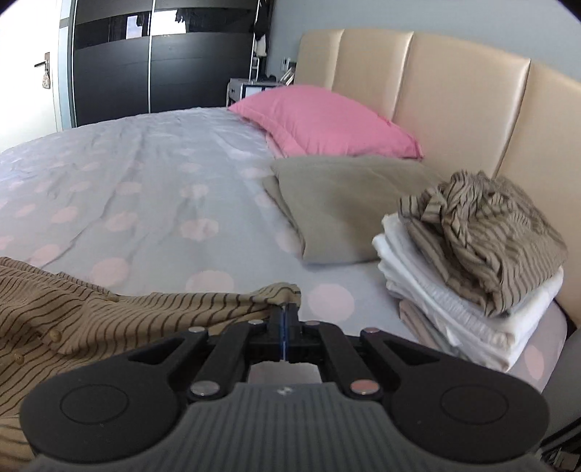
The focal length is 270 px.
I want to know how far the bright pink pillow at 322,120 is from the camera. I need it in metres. 0.808 metres
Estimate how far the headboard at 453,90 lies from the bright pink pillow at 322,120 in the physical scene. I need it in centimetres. 44.4 centimetres
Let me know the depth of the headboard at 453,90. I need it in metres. 0.617 metres
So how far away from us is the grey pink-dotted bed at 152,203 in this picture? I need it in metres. 0.544 metres
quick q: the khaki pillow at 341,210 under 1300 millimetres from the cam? yes
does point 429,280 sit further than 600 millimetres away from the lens no
